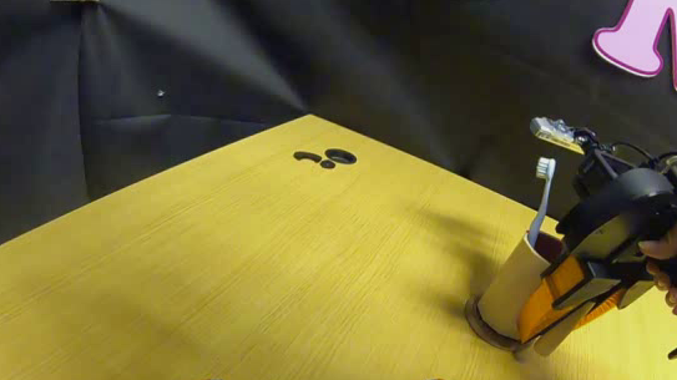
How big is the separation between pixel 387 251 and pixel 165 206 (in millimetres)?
264

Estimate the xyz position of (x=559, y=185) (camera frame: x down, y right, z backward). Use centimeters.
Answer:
(-1.5, 39.2, -63.4)

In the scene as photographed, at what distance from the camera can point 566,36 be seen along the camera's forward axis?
483 mm

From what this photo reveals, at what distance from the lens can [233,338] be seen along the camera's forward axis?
29.2 centimetres

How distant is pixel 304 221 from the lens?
1.554 ft

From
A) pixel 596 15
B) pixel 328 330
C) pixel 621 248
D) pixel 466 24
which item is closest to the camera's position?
pixel 621 248

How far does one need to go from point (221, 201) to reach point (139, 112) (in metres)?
0.372

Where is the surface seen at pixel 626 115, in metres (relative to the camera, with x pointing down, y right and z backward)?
(-0.141, 0.451, -0.500)

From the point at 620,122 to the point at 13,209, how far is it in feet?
3.452

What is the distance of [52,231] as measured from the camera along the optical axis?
0.326 m

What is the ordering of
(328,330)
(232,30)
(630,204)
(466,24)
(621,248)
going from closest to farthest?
1. (630,204)
2. (621,248)
3. (328,330)
4. (466,24)
5. (232,30)

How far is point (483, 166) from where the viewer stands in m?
0.691

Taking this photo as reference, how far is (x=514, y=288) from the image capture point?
33.3cm

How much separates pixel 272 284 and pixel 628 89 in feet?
1.934

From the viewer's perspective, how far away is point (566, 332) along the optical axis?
301 millimetres

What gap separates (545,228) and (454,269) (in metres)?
0.284

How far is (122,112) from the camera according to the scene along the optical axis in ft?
2.173

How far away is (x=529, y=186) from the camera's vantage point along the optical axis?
26.28 inches

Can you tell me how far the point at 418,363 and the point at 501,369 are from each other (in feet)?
0.303

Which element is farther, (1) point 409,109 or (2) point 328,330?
(1) point 409,109

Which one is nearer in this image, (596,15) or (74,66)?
(596,15)

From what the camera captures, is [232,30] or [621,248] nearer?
[621,248]

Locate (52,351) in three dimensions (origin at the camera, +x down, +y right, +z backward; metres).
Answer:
(0.132, -0.212, -0.217)
